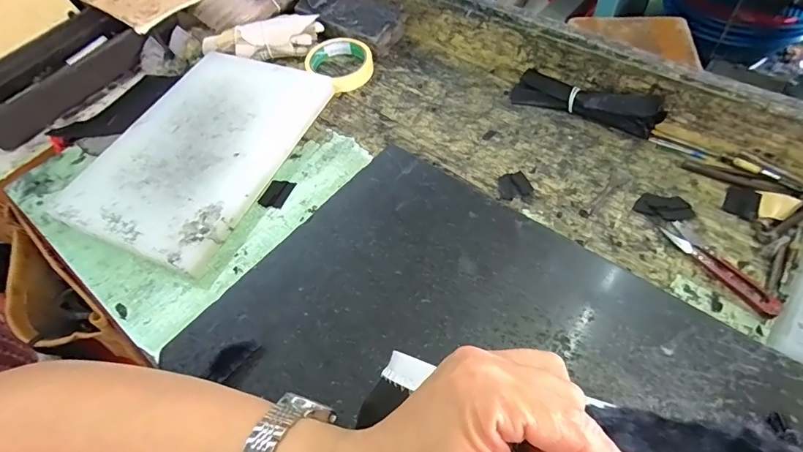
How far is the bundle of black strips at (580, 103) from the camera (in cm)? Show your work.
Edges: (512, 88), (663, 120)
Real span ~ 18.4 cm
Span in pixels = sqrt((663 - 512)**2 + (120 - 88)**2) = 154 px
Focal length ~ 420 px
Depth = focal length * real span / span in pixels = 420 * 18.4 / 154 = 50.2 cm
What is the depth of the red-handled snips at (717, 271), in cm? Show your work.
Edges: (660, 225), (776, 315)
Real span ~ 13.4 cm
Span in pixels = sqrt((776 - 660)**2 + (315 - 225)**2) = 147 px
Depth = focal length * real span / span in pixels = 420 * 13.4 / 147 = 38.3 cm
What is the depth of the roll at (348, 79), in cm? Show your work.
Edges: (304, 65), (373, 65)
Real span ~ 9.8 cm
Span in pixels = 373 - 304 = 69 px
Depth = focal length * real span / span in pixels = 420 * 9.8 / 69 = 59.7 cm
